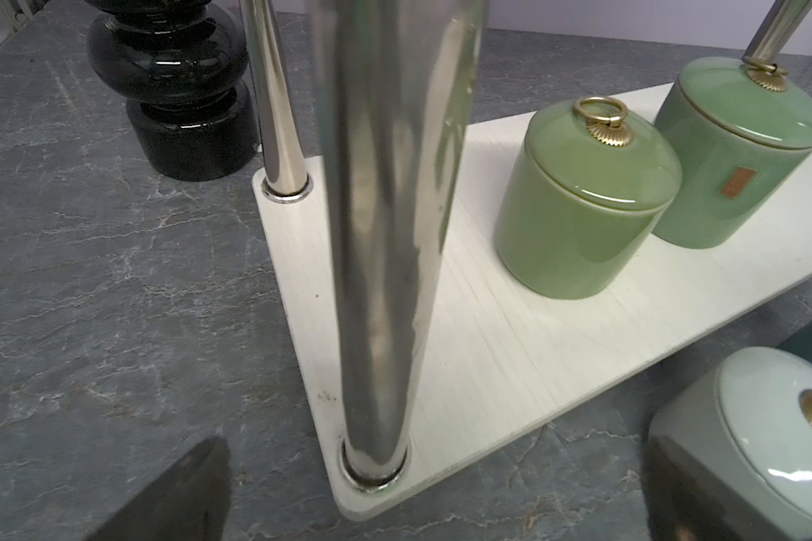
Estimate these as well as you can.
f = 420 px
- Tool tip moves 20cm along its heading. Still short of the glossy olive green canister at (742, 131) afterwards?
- No
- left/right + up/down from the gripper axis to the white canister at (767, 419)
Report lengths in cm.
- It's 14.9cm right and 6.6cm down.
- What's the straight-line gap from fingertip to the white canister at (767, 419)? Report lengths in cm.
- Close to 17.6cm.
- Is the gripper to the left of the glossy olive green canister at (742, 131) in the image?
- Yes
